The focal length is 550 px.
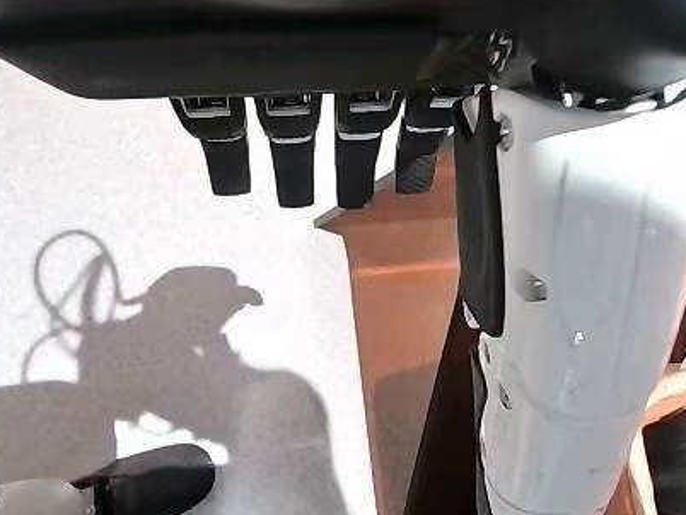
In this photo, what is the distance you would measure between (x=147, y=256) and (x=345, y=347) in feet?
0.776

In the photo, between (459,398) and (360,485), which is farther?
(360,485)

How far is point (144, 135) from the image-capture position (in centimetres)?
61.6

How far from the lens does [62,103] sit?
1.956 ft

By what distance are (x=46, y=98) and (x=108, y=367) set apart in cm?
30.7

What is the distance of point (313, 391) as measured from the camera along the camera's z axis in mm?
591

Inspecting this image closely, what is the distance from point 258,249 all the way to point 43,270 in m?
0.220

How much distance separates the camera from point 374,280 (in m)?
0.651

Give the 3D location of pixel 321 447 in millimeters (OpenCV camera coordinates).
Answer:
(-23, 197, 576)

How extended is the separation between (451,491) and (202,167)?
0.422m

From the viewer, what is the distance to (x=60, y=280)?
0.544 meters

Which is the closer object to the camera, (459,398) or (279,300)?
(459,398)

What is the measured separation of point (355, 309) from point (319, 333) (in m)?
0.052

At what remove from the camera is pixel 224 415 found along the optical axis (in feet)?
1.825

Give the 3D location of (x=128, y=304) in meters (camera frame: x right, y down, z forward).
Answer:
(-0.220, 0.048, 0.558)

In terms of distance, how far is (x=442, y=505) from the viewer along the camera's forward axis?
463mm

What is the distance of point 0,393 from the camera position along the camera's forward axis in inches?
19.72

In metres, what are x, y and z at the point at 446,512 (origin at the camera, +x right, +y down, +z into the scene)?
(0.085, 0.211, 0.465)

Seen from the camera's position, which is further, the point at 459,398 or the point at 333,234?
the point at 333,234

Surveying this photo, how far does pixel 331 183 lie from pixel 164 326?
26.0 cm

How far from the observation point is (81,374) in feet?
1.727
